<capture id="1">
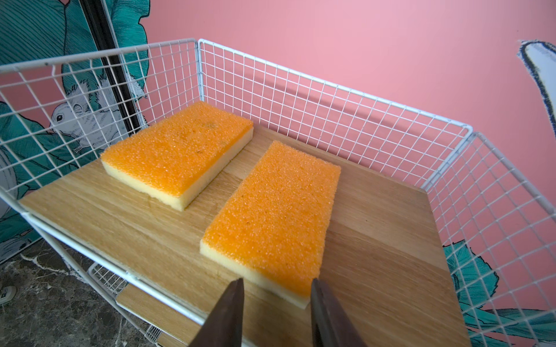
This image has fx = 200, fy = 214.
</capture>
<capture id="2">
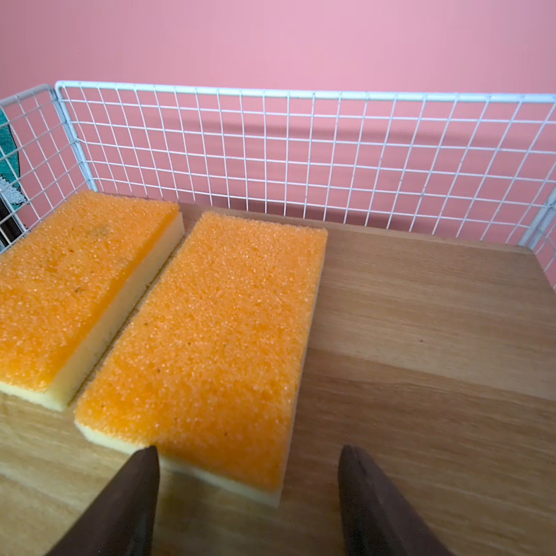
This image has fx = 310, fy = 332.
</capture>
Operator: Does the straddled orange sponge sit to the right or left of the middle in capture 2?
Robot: Left
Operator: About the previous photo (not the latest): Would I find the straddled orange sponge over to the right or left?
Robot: Left
